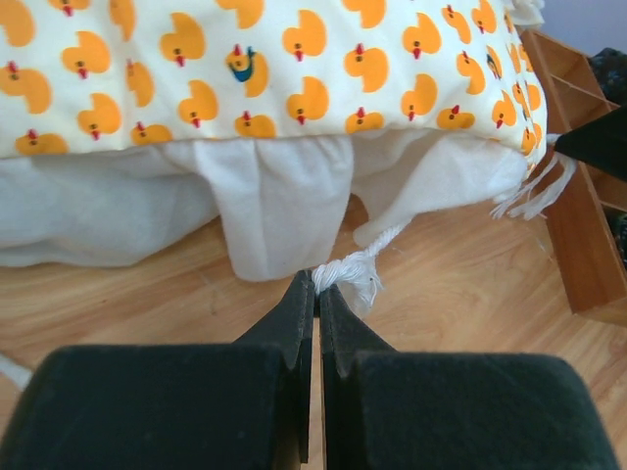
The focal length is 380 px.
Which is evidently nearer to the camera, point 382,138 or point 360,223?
point 382,138

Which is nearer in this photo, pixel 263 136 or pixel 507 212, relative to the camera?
pixel 263 136

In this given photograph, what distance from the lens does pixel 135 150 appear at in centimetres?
15.3

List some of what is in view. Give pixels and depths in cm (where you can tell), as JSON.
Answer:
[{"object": "cushion", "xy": [245, 69], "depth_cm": 13.7}, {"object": "white tie string", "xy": [353, 269]}]

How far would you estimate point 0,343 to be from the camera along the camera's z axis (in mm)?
178

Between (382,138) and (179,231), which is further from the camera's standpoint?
(179,231)

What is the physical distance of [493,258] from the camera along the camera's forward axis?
0.32 meters

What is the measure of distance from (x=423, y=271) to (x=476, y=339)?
6.1cm

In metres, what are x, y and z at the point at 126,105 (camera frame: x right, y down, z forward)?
(-0.071, -0.049, 0.140)

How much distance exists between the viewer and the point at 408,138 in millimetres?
171

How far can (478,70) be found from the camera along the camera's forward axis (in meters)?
0.15

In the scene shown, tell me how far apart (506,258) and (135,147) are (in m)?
0.30

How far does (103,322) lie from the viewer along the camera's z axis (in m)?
0.20

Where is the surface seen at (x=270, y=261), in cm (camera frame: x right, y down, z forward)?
(-2.6, 1.3, 20.6)

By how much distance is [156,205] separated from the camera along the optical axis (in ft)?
0.63

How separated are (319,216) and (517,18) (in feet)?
1.80

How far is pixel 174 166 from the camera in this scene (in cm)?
16.6

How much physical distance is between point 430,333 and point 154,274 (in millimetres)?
183
